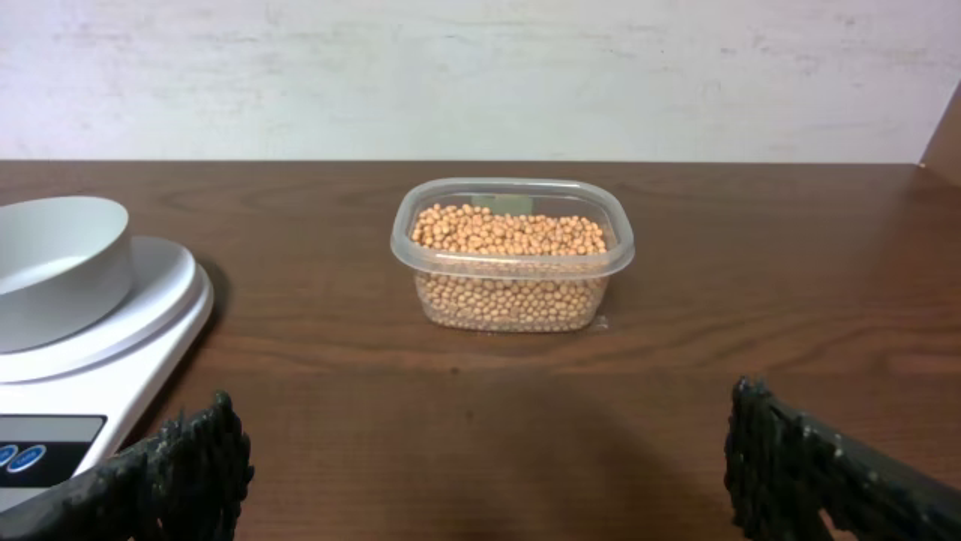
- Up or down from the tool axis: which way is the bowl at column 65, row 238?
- down
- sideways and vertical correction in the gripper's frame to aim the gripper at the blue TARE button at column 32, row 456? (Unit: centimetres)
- left 22.2 cm, down 11.4 cm
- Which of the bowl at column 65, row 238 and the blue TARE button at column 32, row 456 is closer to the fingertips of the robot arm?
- the blue TARE button
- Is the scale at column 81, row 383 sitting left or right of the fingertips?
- left
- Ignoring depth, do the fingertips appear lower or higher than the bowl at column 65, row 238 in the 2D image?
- lower
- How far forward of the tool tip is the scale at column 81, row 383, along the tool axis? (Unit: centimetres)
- 15.1 cm
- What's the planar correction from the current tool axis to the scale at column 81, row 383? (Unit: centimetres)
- left 22.7 cm, down 10.4 cm
